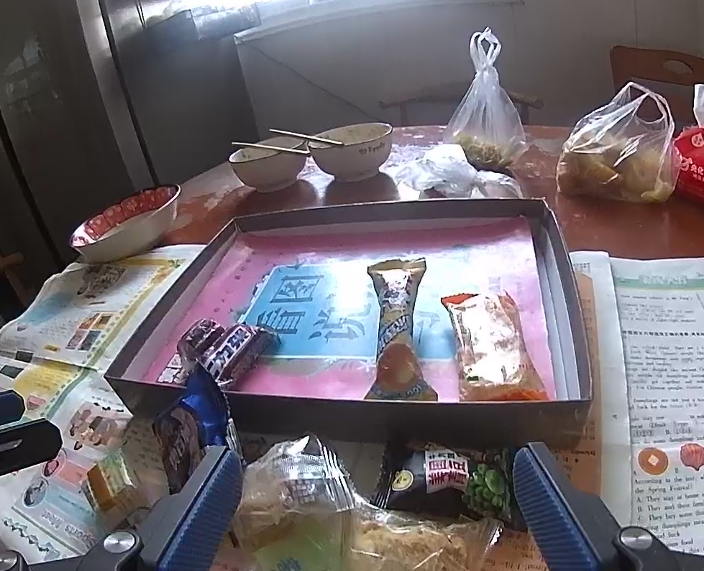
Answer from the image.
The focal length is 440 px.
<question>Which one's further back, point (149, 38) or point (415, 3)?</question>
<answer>The farther one is point (415, 3).</answer>
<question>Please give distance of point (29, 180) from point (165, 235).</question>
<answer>Around 88.5cm, point to point.</answer>
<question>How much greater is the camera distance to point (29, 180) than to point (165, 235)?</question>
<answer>Just about 46.5cm.</answer>
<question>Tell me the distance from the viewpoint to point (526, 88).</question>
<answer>The camera is 119.4cm from point (526, 88).</answer>
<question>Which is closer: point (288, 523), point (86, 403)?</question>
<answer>It looks like point (288, 523) is nearer.</answer>
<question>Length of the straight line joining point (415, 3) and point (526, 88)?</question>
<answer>Roughly 43.1cm.</answer>
